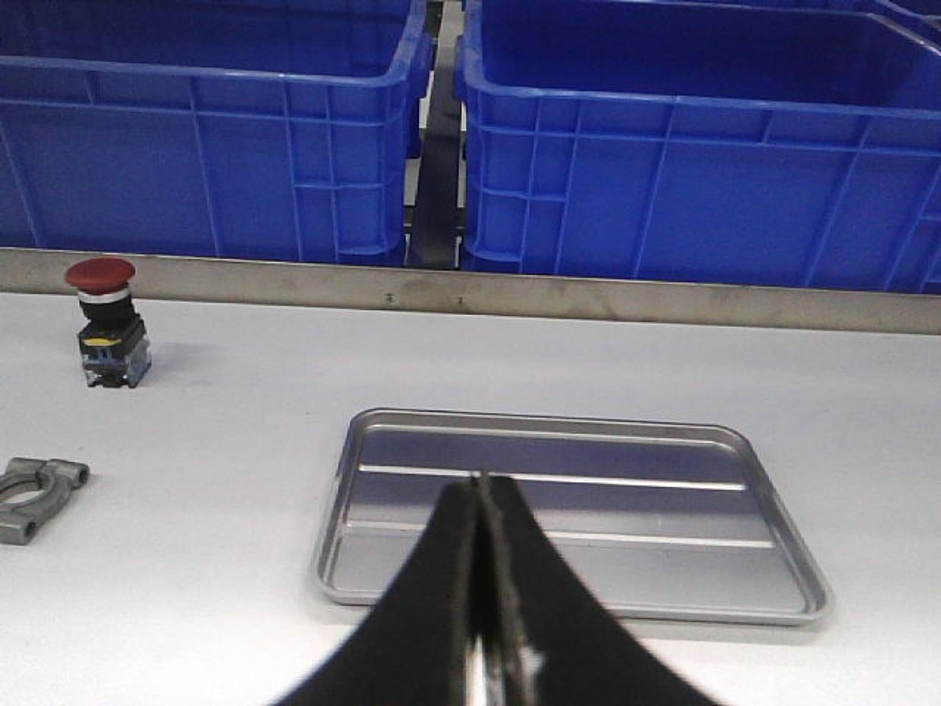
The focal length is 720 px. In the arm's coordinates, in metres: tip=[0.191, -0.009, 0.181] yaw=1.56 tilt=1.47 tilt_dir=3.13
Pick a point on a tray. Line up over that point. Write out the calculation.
Tray: pixel (668, 518)
Where the gripper would land: below the image
Offset right in the image ≈ 0.104 m
Offset up in the image ≈ 0.210 m
Image right, in the arm's axes = (cos(yaw), sin(yaw)) = (cos(1.56), sin(1.56)) = (0.011, 1.000)
Image up, in the arm's axes = (-sin(yaw), cos(yaw)) = (-1.000, 0.011)
Move = offset right · image right + offset up · image up = 0.104 · (0.011, 1.000) + 0.210 · (-1.000, 0.011) = (-0.209, 0.106) m
Target = tip + move = (0.191, -0.009) + (-0.209, 0.106) = (-0.018, 0.097) m
Distance to move = √((-0.209)² + 0.106²) = 0.234 m
Lined up before the move (within 0.02 m)? 0.234 ≥ 0.02, so no
